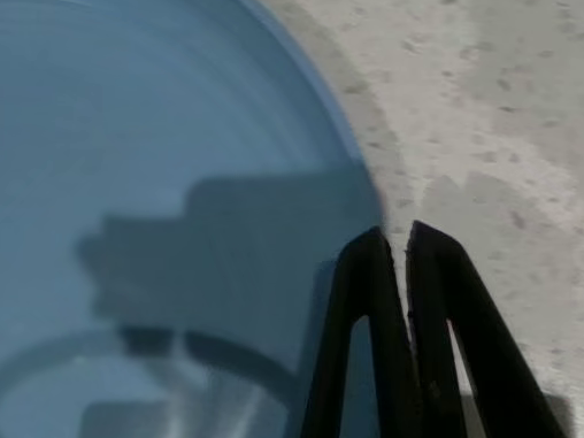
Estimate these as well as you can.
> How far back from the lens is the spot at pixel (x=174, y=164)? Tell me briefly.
I'd say 7.2 inches.
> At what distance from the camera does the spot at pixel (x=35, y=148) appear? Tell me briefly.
Roughly 7.4 inches from the viewpoint.
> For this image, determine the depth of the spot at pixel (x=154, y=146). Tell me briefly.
It's roughly 7.2 inches from the lens.
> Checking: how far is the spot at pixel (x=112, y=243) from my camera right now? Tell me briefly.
Looks like 7.1 inches.
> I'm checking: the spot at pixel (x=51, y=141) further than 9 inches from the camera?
no
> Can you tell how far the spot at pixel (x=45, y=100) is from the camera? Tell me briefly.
It's roughly 7.4 inches from the lens.
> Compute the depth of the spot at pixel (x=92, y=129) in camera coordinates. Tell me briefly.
The depth is 7.3 inches.
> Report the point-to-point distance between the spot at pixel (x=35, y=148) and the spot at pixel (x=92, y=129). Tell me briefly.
Close to 0.6 inches.
